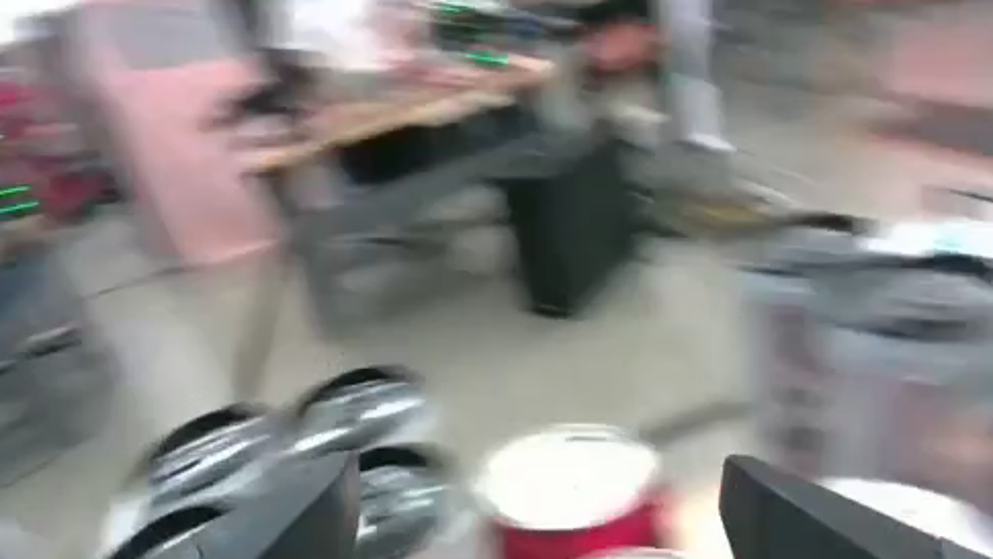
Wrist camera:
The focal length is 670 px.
What's the sideways direction that gets the gripper clear of the can near (x=568, y=484)? left
Would shifting the dark lid near (x=404, y=476) to the right be the way to align it with the stationary gripper? Return a boolean. true
After a forward step of 0.2 m, would the gripper's fingertips sit beyond the can near (x=568, y=484)? Return a boolean. true
